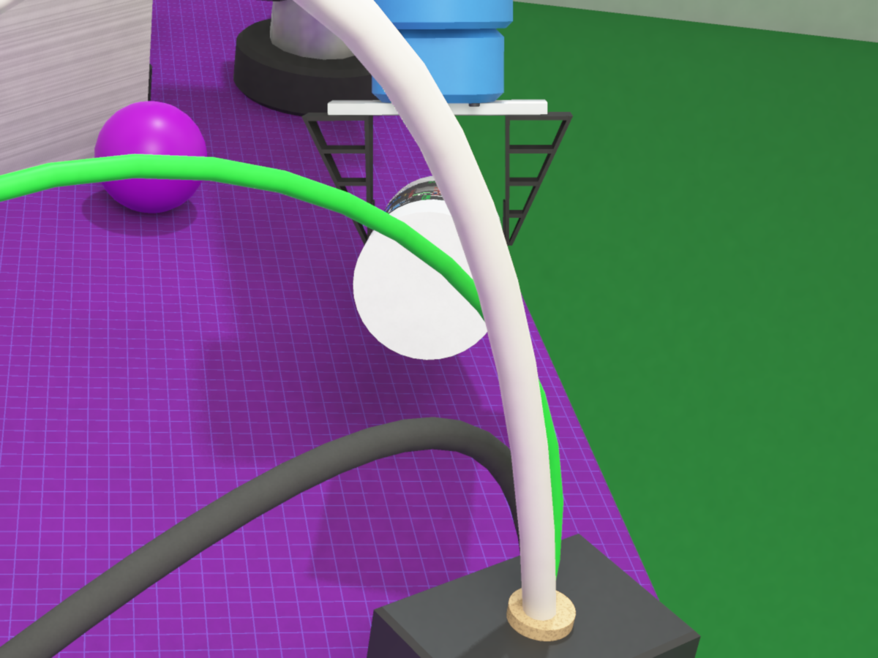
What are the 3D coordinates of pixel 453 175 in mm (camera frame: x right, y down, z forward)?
(4, -40, 422)

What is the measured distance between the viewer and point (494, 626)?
0.568 m

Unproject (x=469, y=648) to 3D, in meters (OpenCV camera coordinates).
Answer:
(0.010, 0.110, 0.556)

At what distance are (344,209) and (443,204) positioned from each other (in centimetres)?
22.9

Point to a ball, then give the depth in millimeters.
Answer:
(150, 138), 887 millimeters

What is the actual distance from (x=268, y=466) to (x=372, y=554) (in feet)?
0.245

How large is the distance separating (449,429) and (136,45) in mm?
525

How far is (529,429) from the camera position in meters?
0.502

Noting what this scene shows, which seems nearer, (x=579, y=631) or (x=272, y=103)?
(x=579, y=631)

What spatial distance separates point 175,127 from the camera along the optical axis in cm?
89.6

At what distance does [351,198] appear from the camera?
43.9 centimetres

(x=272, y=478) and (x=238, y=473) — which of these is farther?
(x=238, y=473)

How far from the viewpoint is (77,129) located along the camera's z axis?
94.9 centimetres

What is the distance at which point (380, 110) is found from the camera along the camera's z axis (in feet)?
2.416

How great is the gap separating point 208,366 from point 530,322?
0.605ft

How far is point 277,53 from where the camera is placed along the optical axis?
108.1cm

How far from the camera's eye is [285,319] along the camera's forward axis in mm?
841

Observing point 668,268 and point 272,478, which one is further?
point 668,268
